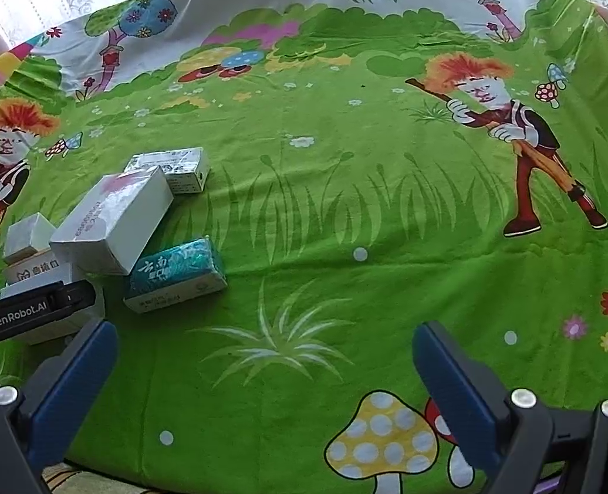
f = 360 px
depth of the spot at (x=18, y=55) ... 37.7 cm
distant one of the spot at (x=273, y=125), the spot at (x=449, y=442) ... the spot at (x=273, y=125)
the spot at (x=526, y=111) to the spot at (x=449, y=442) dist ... 32.2 cm
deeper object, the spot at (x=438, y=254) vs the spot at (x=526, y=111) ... the spot at (x=526, y=111)
